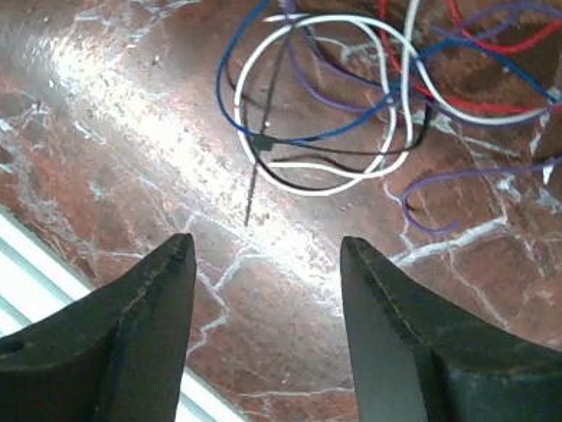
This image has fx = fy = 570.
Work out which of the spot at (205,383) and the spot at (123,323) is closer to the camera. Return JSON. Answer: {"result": "spot at (123,323)"}
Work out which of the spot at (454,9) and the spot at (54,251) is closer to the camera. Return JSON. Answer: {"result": "spot at (454,9)"}
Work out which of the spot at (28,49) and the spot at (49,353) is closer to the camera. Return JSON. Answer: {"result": "spot at (49,353)"}
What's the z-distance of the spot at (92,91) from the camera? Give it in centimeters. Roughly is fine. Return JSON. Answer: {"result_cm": 26}
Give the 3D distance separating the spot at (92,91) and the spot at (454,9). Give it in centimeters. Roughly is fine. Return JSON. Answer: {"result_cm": 16}
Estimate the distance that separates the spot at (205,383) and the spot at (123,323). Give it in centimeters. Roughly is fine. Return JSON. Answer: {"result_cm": 23}
